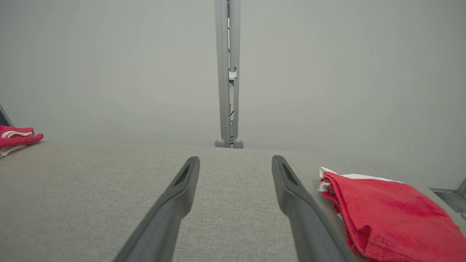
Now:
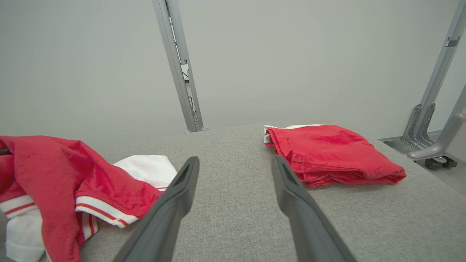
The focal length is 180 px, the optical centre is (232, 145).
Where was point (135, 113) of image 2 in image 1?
[174, 111]
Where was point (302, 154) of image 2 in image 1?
[382, 234]
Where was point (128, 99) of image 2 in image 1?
[169, 97]
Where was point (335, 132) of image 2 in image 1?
[411, 198]
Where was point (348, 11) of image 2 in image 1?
[429, 42]
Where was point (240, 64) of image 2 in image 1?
[292, 80]
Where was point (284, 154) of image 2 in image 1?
[355, 224]
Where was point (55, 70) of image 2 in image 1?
[106, 57]
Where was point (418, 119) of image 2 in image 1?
out of view
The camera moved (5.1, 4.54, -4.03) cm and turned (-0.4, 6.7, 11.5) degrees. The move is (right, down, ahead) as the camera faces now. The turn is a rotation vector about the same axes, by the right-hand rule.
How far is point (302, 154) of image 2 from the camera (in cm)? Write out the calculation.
Match in image 1: (382, 234)
Lens distortion: too large to triangulate
Estimated depth: about 22.5 cm
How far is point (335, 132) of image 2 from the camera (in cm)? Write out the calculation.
Match in image 1: (411, 198)
Lens distortion: too large to triangulate
Estimated depth: about 30.8 cm
